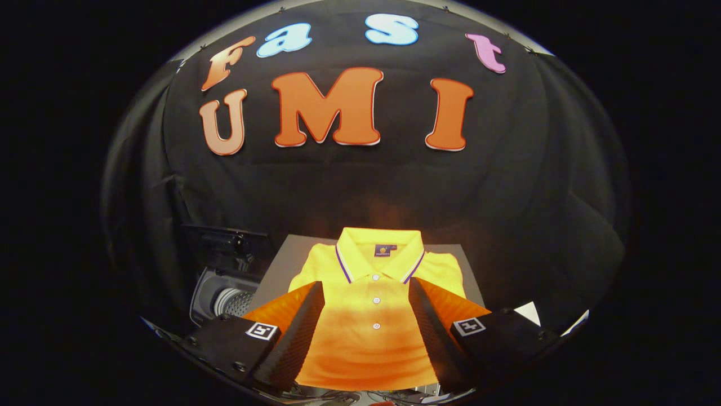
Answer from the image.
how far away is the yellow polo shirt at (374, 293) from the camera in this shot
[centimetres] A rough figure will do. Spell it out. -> Twenty-three centimetres.
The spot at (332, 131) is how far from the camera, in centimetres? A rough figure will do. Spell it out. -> Fifty-five centimetres.
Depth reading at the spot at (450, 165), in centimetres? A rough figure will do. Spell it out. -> Fifty-nine centimetres.
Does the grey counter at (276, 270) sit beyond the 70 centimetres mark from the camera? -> No.
